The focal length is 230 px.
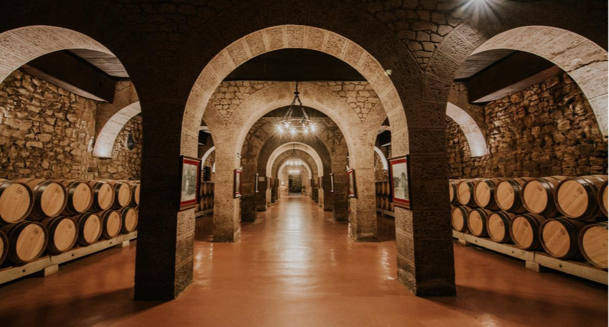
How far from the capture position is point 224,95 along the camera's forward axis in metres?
5.74

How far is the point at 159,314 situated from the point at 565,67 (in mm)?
5901

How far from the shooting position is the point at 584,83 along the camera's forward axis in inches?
123

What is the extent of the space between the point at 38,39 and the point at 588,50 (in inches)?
274

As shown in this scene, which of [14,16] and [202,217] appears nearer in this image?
[14,16]

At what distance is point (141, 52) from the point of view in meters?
2.83

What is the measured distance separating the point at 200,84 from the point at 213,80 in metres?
0.26

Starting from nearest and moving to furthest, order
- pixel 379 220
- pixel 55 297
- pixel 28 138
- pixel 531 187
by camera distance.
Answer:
pixel 55 297 < pixel 531 187 < pixel 28 138 < pixel 379 220

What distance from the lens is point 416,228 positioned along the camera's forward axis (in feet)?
9.04

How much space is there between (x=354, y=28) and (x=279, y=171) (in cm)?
1912

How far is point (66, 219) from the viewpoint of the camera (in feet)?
11.8

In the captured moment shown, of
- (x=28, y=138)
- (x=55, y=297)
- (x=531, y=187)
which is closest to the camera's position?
(x=55, y=297)

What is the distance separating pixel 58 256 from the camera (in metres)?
3.46

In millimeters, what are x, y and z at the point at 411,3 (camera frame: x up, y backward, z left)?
(2076, -2969, -1398)

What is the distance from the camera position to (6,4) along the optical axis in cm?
271

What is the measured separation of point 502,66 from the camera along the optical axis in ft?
16.0

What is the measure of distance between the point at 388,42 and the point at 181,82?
268 cm

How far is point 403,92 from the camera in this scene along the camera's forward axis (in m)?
2.90

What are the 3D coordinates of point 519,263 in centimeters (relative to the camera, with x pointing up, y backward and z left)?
(-165, -376, -355)

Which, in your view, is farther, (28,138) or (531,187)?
(28,138)

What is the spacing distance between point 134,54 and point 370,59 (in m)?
3.01

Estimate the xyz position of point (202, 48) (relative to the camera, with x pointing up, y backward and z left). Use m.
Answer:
(1.46, -2.90, 1.30)

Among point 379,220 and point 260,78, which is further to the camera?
point 379,220
